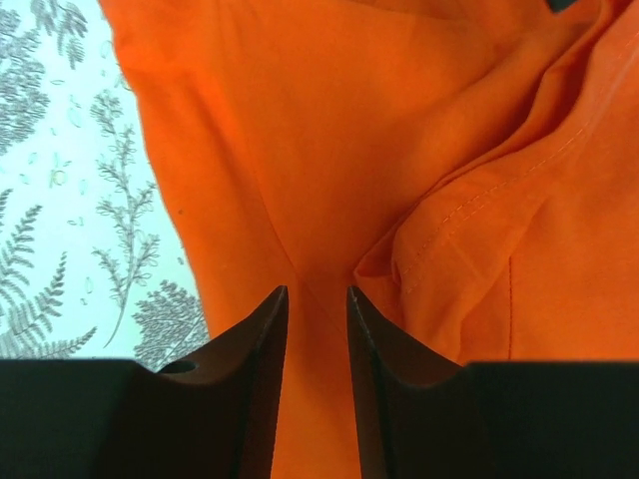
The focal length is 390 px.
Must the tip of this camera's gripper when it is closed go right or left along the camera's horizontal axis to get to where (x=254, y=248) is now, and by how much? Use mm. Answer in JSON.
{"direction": "left", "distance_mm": 27}

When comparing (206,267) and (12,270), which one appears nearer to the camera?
(206,267)

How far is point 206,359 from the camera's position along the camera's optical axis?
0.262ft

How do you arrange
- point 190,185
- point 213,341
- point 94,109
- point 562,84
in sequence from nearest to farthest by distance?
point 213,341
point 562,84
point 190,185
point 94,109

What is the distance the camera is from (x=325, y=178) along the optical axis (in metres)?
0.168

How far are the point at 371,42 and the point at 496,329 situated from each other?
0.433 feet

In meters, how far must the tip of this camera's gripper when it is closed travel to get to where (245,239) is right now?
0.044

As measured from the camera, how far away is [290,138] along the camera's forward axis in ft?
0.552

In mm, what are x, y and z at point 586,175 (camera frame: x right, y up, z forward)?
(110, 28, 160)

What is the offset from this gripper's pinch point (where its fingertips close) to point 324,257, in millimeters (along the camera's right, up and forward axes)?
(4, 13, 21)

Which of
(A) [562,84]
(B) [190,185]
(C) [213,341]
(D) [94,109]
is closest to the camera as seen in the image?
(C) [213,341]

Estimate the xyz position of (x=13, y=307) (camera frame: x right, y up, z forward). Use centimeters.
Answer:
(-16.7, -3.5, 21.1)

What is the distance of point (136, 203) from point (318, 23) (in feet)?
0.402

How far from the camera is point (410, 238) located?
154 mm

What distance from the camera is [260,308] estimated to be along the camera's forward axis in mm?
118

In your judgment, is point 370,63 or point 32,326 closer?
point 370,63

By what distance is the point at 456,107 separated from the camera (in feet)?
0.505

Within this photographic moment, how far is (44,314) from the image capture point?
209 millimetres

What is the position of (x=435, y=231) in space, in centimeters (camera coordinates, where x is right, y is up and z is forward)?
(4.5, 0.5, 15.2)

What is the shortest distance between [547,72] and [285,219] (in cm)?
11.7

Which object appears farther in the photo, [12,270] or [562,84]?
[12,270]

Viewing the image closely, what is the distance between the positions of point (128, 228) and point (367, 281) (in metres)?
0.126

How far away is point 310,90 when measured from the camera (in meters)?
0.166

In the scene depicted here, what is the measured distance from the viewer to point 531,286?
165 mm

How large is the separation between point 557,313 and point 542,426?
0.523 ft

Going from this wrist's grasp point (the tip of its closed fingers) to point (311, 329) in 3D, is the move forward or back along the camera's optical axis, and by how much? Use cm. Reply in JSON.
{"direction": "forward", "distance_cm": 2.3}

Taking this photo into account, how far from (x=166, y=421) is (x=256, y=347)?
0.046 m
